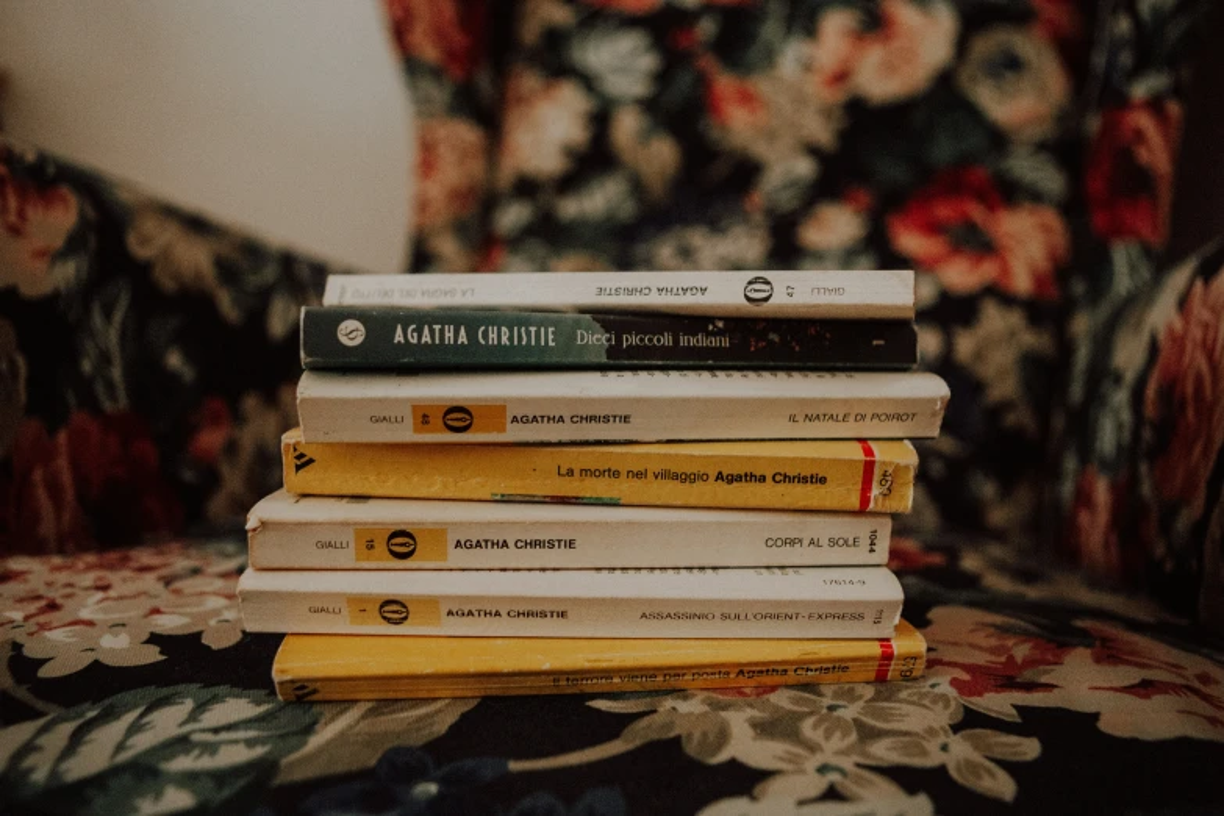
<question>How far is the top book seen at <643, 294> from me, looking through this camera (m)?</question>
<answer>0.239 m.</answer>
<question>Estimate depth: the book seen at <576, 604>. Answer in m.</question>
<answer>0.239 m.</answer>
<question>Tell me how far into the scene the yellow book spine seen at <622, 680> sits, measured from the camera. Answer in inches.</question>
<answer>9.2 in.</answer>
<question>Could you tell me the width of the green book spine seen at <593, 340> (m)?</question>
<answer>0.015 m.</answer>
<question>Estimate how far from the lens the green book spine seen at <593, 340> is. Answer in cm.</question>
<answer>23.9 cm.</answer>
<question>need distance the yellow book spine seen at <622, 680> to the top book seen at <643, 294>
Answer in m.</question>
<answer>0.112 m.</answer>
